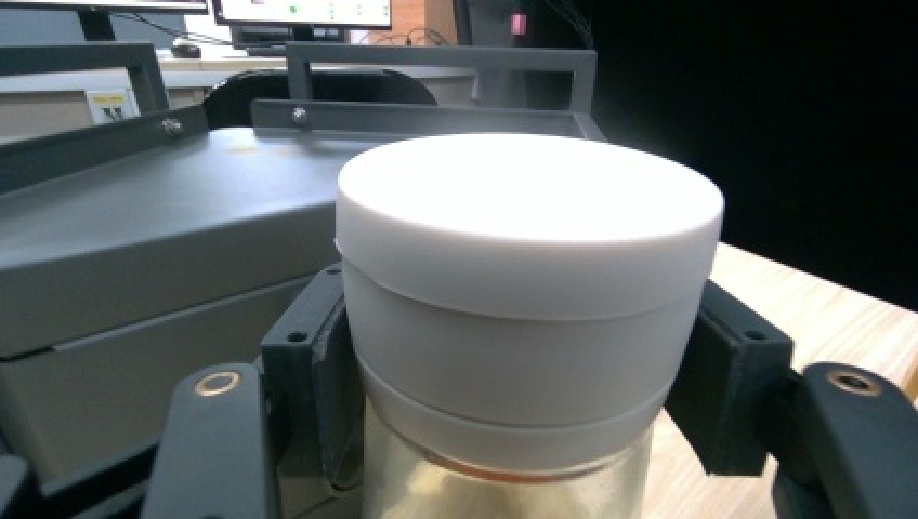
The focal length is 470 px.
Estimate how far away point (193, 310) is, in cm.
14.7
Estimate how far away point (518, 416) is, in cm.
6.7
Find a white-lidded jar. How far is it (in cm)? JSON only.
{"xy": [529, 314], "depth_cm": 5.9}
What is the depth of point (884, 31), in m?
0.901
